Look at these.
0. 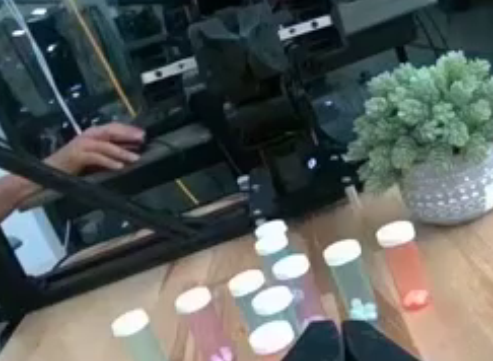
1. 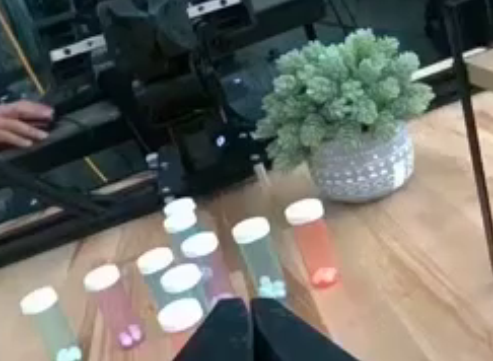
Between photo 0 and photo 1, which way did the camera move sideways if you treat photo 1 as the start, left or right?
left

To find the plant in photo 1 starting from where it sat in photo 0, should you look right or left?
left

